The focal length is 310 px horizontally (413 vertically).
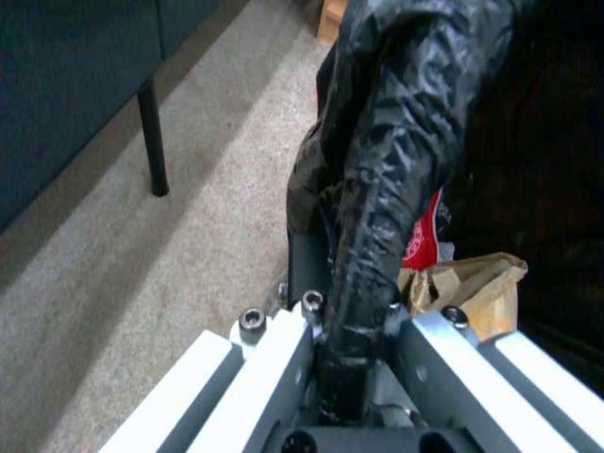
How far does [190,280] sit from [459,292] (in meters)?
0.37

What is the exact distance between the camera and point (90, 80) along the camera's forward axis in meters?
0.28

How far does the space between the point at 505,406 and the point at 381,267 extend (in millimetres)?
33

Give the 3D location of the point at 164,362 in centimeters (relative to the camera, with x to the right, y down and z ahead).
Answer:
(-17.9, 13.4, 39.8)

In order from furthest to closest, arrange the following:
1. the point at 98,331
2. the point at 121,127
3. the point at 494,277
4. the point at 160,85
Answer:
the point at 160,85 → the point at 121,127 → the point at 98,331 → the point at 494,277

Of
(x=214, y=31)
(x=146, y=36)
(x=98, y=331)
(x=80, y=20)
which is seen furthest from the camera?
(x=214, y=31)

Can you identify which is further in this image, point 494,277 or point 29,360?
point 29,360

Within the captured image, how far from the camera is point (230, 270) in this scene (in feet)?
1.58

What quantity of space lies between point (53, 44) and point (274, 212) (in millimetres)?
365

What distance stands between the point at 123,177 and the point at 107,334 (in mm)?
213

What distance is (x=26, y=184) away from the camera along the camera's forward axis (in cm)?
24.8

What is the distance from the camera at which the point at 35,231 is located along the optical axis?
1.449ft

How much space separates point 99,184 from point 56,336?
0.649 ft

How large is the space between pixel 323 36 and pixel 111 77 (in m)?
0.71

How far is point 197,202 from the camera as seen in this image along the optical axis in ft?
1.74

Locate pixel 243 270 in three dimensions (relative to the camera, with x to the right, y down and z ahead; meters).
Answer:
(-0.093, 0.054, 0.489)

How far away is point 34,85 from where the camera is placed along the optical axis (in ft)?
0.76

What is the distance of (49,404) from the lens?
1.148ft

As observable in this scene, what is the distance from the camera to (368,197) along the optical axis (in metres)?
0.08

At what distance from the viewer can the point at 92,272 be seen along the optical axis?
43.2 centimetres

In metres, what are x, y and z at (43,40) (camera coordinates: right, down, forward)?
(-0.190, -0.102, 0.224)

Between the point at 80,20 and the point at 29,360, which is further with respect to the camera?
the point at 29,360

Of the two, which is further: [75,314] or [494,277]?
[75,314]
